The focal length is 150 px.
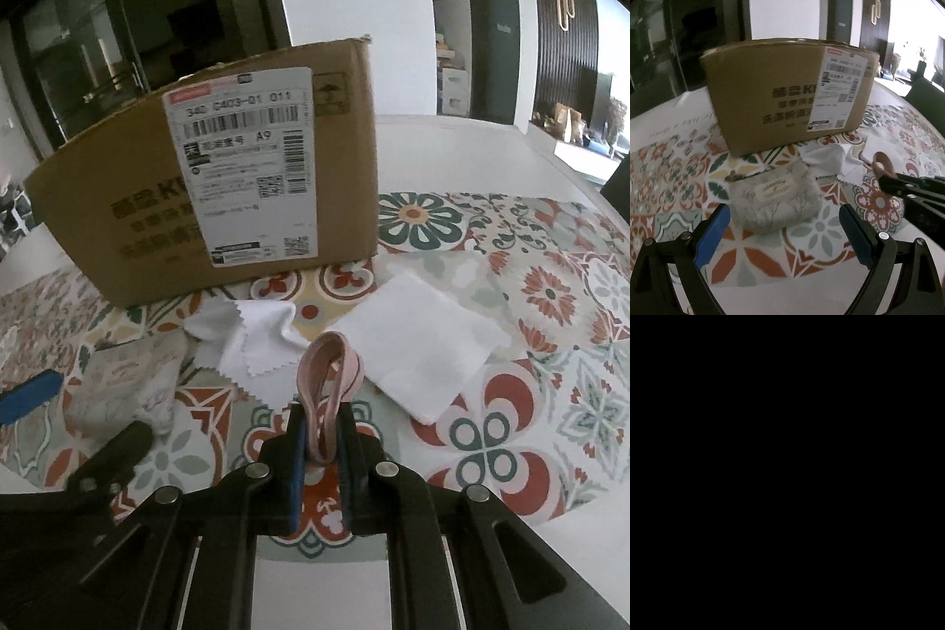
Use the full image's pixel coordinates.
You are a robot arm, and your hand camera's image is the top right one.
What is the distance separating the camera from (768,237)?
0.143 meters

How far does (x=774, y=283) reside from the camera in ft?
0.355

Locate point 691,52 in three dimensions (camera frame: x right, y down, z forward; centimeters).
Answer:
(-90.0, -102.4, 93.4)

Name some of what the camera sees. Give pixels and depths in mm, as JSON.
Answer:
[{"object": "grey soft tissue pack", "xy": [776, 201], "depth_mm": 148}, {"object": "cardboard box", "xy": [786, 96], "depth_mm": 167}]

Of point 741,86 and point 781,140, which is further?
point 781,140

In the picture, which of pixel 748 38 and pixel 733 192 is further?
pixel 748 38

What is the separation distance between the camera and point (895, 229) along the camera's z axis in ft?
0.455

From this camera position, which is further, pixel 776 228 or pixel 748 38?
pixel 748 38

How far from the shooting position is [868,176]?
0.639 ft

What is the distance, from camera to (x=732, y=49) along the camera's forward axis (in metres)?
0.107

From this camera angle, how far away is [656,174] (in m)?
0.195

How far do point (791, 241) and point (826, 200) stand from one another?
67mm

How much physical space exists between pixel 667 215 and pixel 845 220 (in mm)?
221

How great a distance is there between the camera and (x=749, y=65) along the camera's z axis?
12.5cm

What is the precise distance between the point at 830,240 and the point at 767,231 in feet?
0.225

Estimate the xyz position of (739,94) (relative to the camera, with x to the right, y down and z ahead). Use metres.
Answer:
(-0.051, -0.069, 0.145)

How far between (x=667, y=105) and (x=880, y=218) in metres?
0.688

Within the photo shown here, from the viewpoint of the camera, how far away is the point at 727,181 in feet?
0.623
